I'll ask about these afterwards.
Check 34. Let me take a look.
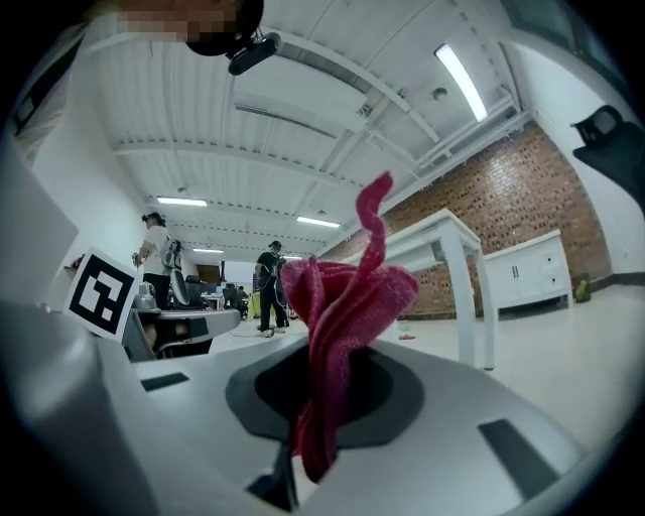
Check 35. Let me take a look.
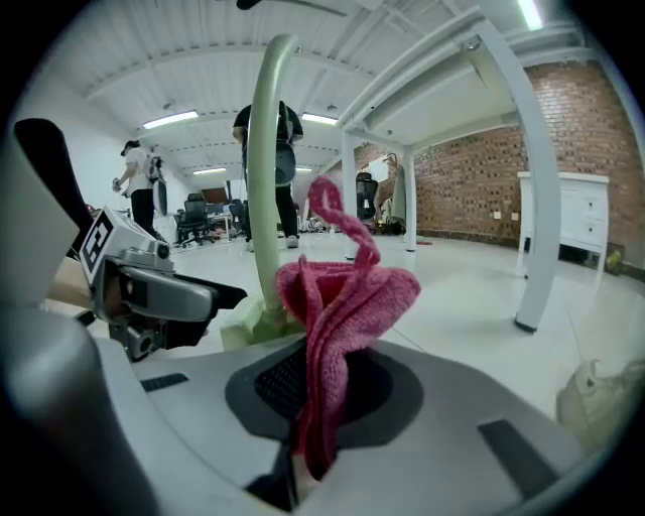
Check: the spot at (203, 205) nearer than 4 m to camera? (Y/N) Y
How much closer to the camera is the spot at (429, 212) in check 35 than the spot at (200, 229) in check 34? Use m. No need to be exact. 1.9 m
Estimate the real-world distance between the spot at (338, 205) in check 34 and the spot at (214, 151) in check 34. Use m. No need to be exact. 2.9 m
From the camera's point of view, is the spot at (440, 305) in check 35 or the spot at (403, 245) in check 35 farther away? the spot at (403, 245) in check 35
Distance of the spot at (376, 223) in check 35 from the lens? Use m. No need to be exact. 2.8 m
